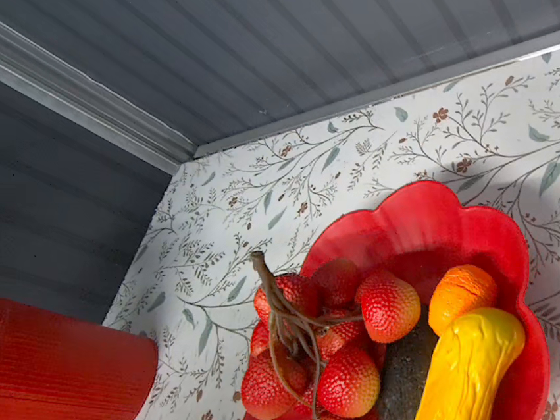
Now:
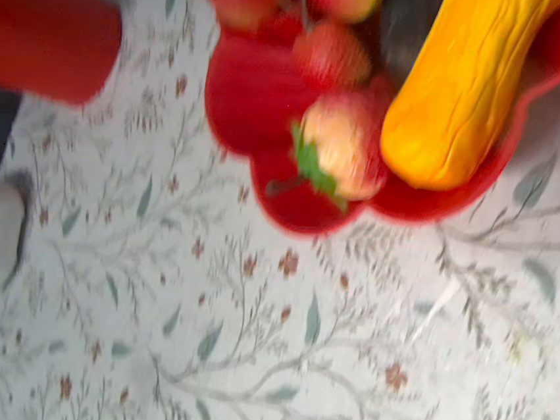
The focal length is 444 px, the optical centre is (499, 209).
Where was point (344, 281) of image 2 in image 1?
out of view
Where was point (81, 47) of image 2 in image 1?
[121, 391]
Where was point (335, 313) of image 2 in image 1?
out of view
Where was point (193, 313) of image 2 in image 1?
out of view
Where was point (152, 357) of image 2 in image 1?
out of view
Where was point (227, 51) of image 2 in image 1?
[255, 413]
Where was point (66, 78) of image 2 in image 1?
out of view
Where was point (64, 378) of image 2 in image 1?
out of view
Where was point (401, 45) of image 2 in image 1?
out of view
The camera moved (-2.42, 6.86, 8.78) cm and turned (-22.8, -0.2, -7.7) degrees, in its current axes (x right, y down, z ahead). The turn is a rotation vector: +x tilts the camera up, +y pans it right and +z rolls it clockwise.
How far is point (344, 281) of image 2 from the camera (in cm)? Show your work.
Match in image 1: out of view, so can't triangulate
Depth by eye ≈ 26.4 cm
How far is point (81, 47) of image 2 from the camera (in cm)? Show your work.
Match in image 1: (121, 391)
Lens distortion: small, but non-square pixels can throw off triangulation
Depth by eye ≈ 39.3 cm
